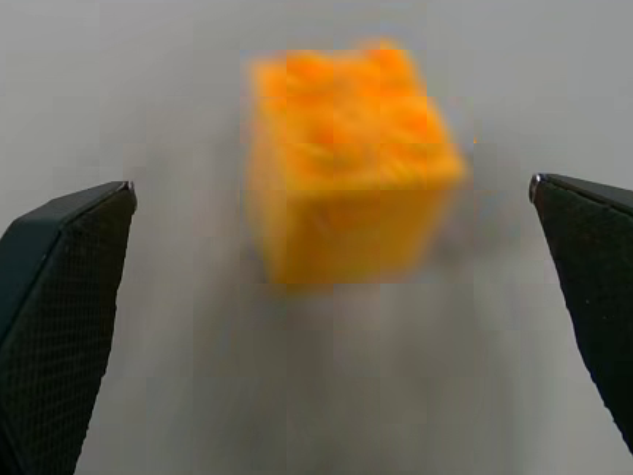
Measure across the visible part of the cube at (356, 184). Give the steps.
True span ≈ 5.1 cm
Opposite edges: (342, 53), (367, 281)
Span in the image = √((367 − 342)² + (281 − 53)²) = 229 px
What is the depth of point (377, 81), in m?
0.121
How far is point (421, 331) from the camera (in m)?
0.126
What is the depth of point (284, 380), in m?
0.116
